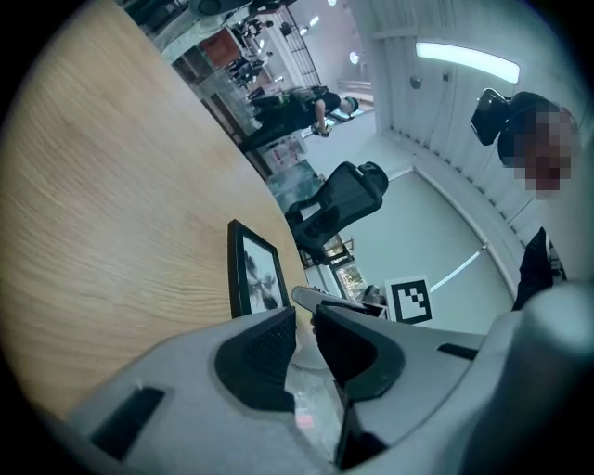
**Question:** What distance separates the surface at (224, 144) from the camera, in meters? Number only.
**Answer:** 0.279

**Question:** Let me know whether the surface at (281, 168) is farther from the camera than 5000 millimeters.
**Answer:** no

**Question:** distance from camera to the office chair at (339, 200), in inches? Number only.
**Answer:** 39.1

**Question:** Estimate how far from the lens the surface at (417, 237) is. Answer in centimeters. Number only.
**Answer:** 170.8

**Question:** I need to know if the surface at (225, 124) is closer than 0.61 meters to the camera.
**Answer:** no

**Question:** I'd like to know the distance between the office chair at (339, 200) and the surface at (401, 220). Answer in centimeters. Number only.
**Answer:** 156.6

